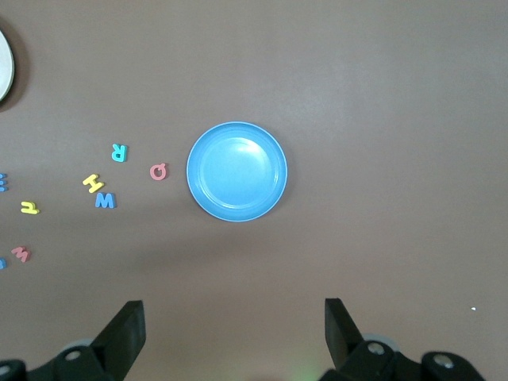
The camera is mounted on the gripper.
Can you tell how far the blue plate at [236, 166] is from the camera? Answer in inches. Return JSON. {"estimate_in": 24.3}
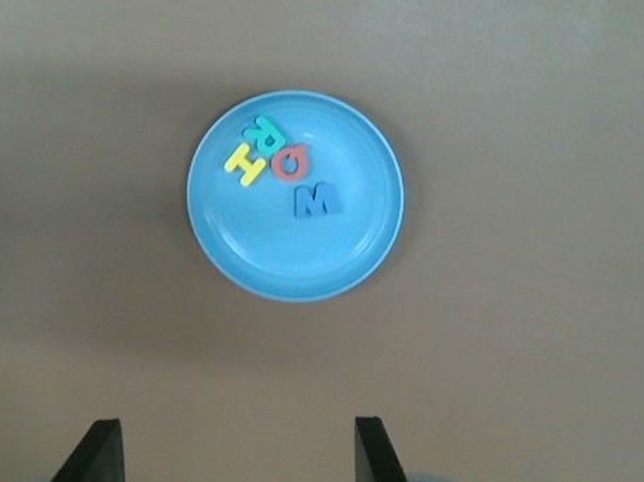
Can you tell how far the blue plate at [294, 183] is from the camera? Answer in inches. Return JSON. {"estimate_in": 20.0}
